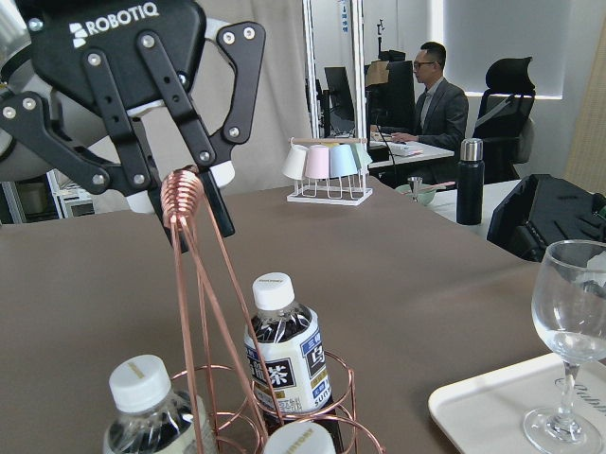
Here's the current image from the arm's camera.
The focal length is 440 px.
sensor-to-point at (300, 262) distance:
89.2 cm
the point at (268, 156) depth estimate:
203.9 cm
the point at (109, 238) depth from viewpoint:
113.2 cm
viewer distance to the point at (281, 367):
33.2 cm
